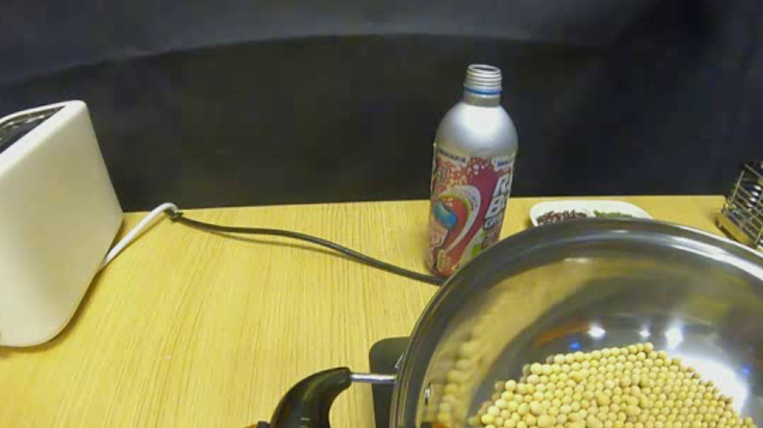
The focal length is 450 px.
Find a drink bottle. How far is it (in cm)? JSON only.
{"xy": [473, 173], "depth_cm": 30.0}
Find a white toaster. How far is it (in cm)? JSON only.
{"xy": [10, 221], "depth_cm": 24.3}
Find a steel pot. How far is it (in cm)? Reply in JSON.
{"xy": [659, 294], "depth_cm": 22.6}
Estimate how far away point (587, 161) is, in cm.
59.5
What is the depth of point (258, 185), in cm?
56.7
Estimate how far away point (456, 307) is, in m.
0.19
